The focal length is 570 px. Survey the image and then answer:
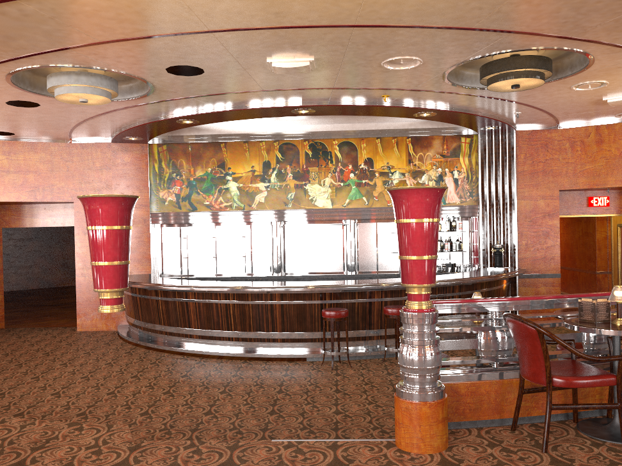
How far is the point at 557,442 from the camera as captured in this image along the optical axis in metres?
3.56

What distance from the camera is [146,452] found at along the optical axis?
11.6 feet

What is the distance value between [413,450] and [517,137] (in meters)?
8.19

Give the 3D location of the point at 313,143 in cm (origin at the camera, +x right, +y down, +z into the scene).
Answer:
(4, -170, 1081)

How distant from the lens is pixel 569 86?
7445 millimetres

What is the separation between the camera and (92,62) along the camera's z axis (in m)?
6.01

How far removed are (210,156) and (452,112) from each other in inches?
185

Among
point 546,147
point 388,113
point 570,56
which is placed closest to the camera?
point 570,56

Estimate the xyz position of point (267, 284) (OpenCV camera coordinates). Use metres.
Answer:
(-0.62, 0.73, 8.07)

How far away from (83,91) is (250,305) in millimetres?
3491

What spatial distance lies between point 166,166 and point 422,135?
4.90 metres

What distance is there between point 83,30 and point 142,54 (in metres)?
0.76

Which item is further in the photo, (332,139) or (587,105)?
(332,139)

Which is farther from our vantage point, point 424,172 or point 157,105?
point 424,172

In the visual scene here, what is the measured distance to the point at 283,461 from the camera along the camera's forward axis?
132 inches

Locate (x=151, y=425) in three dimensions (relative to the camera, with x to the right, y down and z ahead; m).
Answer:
(-1.48, 1.79, 5.25)

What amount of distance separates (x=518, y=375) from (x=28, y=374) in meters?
6.22

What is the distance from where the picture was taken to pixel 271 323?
7951 mm

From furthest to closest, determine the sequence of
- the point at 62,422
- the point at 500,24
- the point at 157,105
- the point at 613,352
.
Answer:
1. the point at 157,105
2. the point at 500,24
3. the point at 62,422
4. the point at 613,352

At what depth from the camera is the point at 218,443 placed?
145 inches

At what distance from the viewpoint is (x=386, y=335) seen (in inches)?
317

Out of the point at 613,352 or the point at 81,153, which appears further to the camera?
the point at 81,153

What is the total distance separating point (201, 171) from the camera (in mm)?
10910
